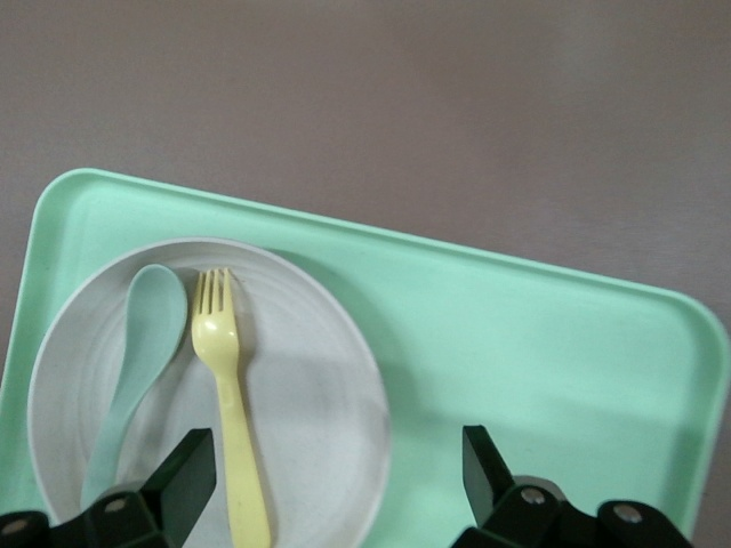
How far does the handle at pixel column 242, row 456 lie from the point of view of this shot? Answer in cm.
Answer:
approx. 23.7 centimeters
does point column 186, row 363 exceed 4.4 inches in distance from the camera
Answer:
yes
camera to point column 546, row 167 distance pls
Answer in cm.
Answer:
approx. 23.0 centimeters
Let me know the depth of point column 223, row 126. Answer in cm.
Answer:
approx. 25.5 centimeters
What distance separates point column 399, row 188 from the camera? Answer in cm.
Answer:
approx. 24.0 centimeters
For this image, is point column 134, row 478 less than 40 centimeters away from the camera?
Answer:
yes
